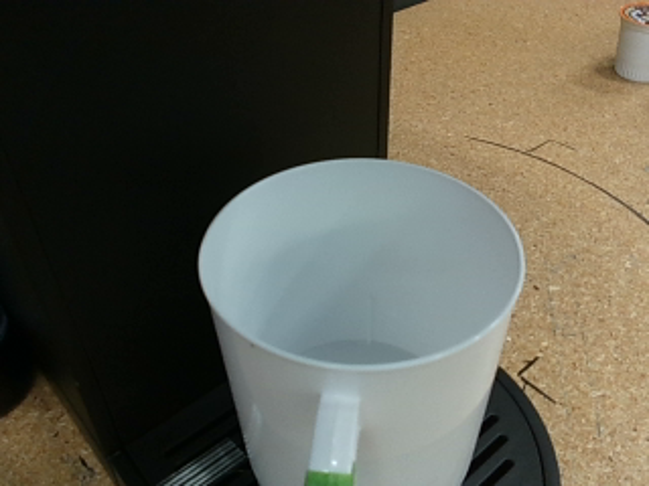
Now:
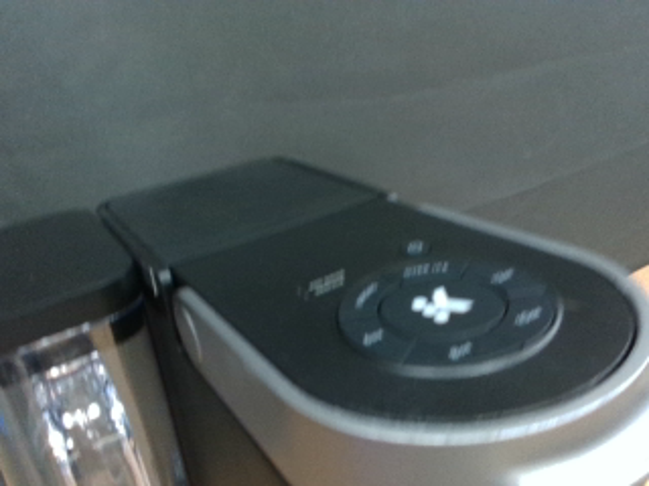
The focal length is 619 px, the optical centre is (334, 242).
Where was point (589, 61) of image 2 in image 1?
out of view
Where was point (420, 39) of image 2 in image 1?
out of view
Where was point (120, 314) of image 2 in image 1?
out of view
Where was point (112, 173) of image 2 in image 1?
out of view
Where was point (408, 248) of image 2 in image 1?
out of view
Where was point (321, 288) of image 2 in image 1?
out of view
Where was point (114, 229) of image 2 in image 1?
out of view
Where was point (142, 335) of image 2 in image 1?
out of view
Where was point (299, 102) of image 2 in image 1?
out of view
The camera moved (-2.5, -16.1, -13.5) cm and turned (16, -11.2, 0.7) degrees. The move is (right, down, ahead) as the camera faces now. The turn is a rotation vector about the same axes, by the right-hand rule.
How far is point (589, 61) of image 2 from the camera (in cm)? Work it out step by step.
Same point in image 1: out of view, so can't triangulate
Depth by eye ≈ 62.6 cm
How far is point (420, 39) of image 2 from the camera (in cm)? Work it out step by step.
Same point in image 1: out of view, so can't triangulate
Depth by eye ≈ 51.9 cm
